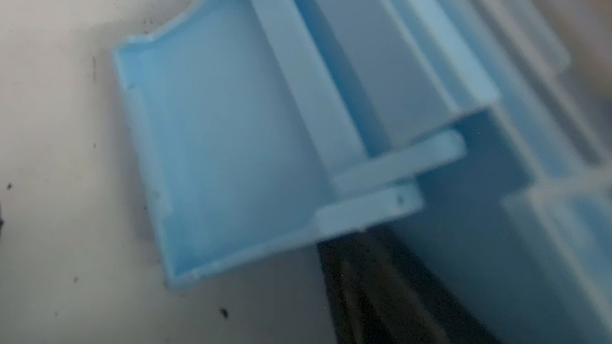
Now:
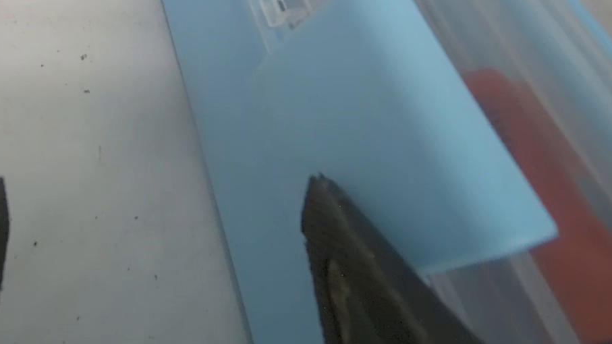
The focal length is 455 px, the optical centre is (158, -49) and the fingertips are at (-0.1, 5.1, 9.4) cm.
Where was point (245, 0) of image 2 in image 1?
out of view
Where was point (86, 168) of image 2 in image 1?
[78, 85]
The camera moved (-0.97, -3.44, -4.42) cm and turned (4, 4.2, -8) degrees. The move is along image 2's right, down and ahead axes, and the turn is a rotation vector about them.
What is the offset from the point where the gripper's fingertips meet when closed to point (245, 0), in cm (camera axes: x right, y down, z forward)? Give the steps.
In image 1: out of view, so can't triangulate
Estimated depth ≈ 14.3 cm
Right of the camera = (x - centre x) · depth / focal length = (245 - 158) · 14.3 / 455 = 2.7 cm
Down from the camera = (y - centre y) · depth / focal length = (0 - (-49)) · 14.3 / 455 = 1.5 cm
Offset = (right, down, depth) - fingertips = (2.7, 1.5, 14.3) - (-0.1, 5.1, 9.4) = (2.8, -3.6, 4.9) cm
Would closing now pinch that exact spot? no
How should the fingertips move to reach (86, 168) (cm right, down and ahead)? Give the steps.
In image 1: (78, 85)
Lens distortion: small
With the camera's turn undone = (78, 85) rotated by (-4, -4.2, 8) degrees = (20, 107)
Parallax in x = 20 - 86 = -66 px
Pixels from centre = 20 - 158 = -138 px
Depth = (focal length · move right - pixels from centre · move ahead) / parallax = (455 · (-0.97) - (-138) · (-4.42)) / (-66) = (-441.35 - 609.96) / (-66) = -1051.31 / (-66) = 15.9 cm
Right of the camera ≈ -2.5 cm
Down from the camera ≈ 7.1 cm
Offset = (right, down, depth) - fingertips = (-2.5, 7.1, 15.9) - (-0.1, 5.1, 9.4) = (-2.4, 2.0, 6.5) cm
Would closing now pinch that exact spot? no
